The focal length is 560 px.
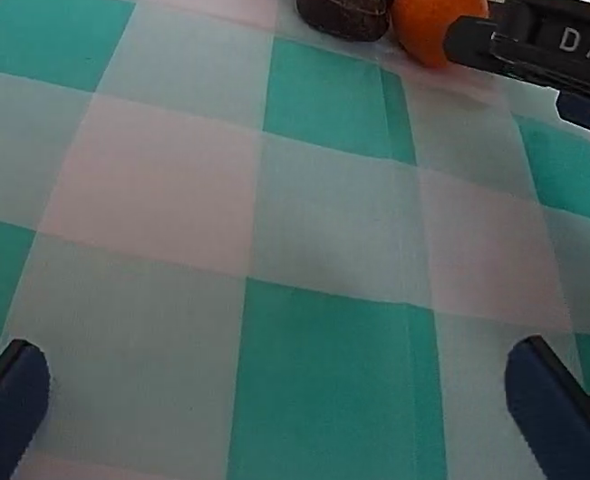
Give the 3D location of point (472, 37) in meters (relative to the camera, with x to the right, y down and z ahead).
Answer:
(0.062, -0.069, 0.179)

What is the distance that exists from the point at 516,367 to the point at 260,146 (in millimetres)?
110

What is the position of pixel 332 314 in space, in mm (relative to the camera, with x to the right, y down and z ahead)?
(10, 20, 153)

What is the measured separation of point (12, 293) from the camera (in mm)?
127

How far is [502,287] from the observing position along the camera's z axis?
0.178 meters

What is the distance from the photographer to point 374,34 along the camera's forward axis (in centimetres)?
23.3

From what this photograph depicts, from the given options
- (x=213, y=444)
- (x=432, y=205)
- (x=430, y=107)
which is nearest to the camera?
(x=213, y=444)

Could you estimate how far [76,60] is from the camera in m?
0.180

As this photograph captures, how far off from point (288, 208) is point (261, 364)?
0.052 metres

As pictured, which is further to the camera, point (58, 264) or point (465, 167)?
point (465, 167)

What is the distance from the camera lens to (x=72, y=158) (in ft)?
0.513

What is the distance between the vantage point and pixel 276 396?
0.442 ft

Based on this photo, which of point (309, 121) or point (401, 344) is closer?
point (401, 344)

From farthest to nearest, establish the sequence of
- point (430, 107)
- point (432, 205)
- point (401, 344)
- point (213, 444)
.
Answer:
point (430, 107)
point (432, 205)
point (401, 344)
point (213, 444)

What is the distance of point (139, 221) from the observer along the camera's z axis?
5.96 inches

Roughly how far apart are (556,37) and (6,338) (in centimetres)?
15.8

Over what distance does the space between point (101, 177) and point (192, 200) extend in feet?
0.091

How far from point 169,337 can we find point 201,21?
0.137 m

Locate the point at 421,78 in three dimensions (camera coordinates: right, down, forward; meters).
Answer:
(0.056, -0.070, 0.236)

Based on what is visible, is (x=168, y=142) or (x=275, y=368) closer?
(x=275, y=368)

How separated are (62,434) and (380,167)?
13.3 cm

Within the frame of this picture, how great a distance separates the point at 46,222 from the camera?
14.2 centimetres

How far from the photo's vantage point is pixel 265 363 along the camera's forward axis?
0.139m
